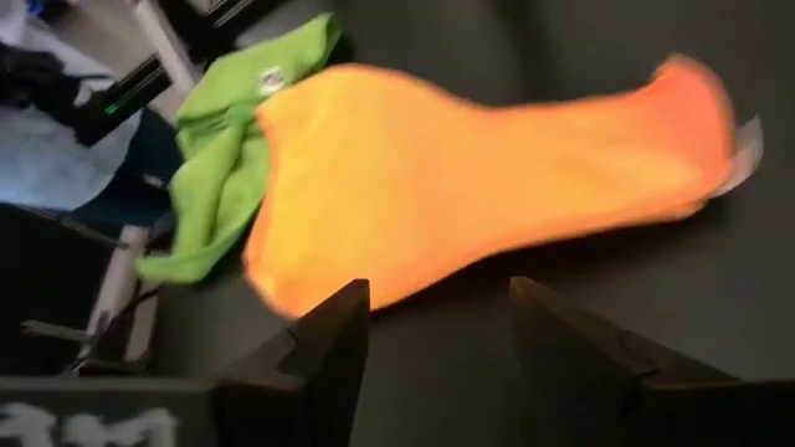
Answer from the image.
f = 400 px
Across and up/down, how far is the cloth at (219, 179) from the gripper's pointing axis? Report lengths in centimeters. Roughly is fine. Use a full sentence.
To center the cloth at (219, 179) on the tool axis, the gripper moves 16 cm left and 2 cm down.

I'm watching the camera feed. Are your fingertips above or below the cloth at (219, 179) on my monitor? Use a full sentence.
In the 2D image, the fingertips are below the cloth at (219, 179).

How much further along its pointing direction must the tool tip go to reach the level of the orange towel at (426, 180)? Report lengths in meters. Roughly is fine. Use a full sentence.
The along-axis distance from the fingertips to the orange towel at (426, 180) works out to 0.11 m.

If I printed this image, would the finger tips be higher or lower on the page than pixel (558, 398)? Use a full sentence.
The finger tips are higher in the image.

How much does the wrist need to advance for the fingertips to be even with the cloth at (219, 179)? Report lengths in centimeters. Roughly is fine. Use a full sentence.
To be level with the cloth at (219, 179), the gripper must still advance 22 cm.

